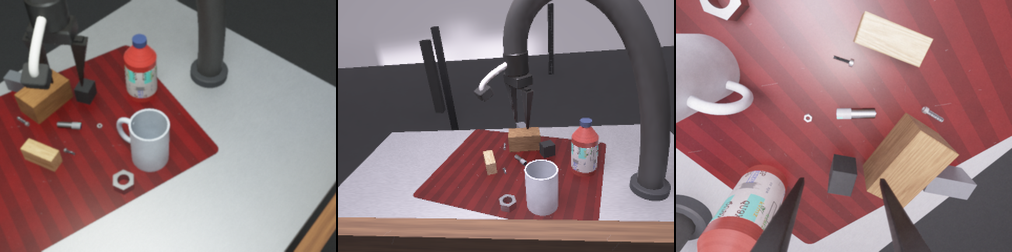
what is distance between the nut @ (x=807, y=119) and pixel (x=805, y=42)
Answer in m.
0.096

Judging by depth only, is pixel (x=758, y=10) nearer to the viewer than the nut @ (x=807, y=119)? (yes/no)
yes

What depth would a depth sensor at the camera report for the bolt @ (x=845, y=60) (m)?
0.227

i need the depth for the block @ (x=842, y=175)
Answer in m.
0.256

